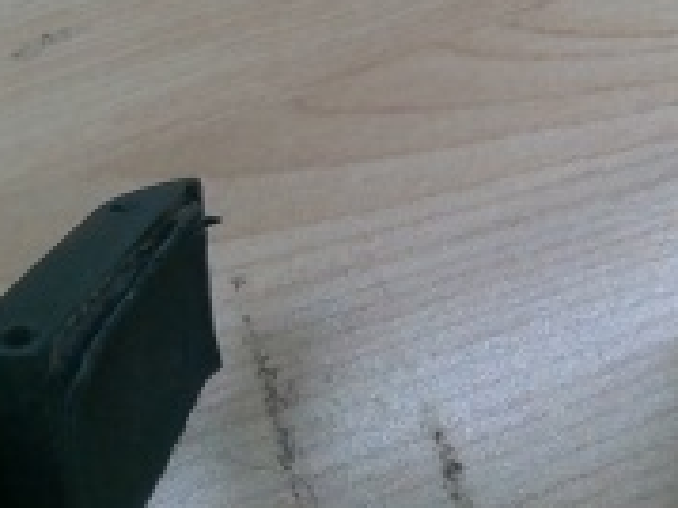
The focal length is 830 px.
<question>What's the distance to point (214, 502) from the camera position in cm?</question>
<answer>~12.2 cm</answer>
<question>What's the distance to point (354, 104) from the camera position in cm?</question>
<answer>~14.0 cm</answer>
<question>From this vantage point, how far off is point (433, 437) in cm?</question>
<answer>~12.1 cm</answer>
<question>Depth estimate for point (445, 392), please. Give it in cm.</question>
<answer>~12.3 cm</answer>
